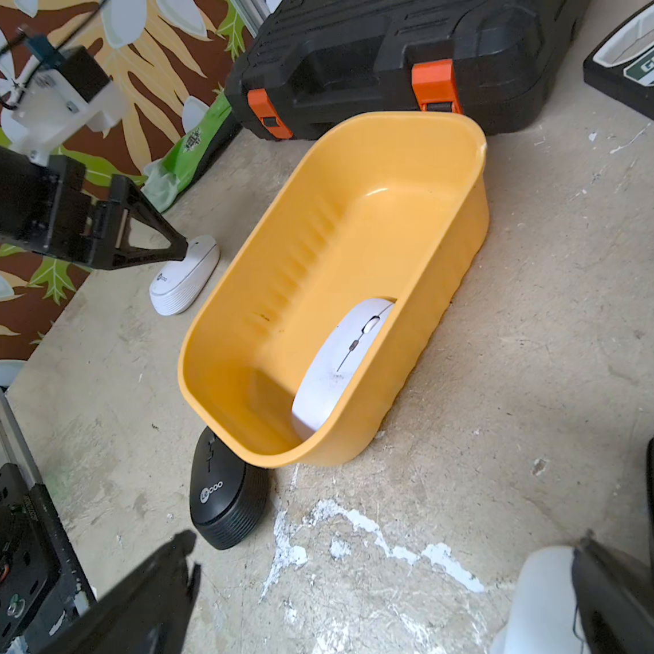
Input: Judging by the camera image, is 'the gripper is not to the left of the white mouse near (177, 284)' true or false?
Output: True.
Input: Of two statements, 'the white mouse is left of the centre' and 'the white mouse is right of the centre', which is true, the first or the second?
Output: The first.
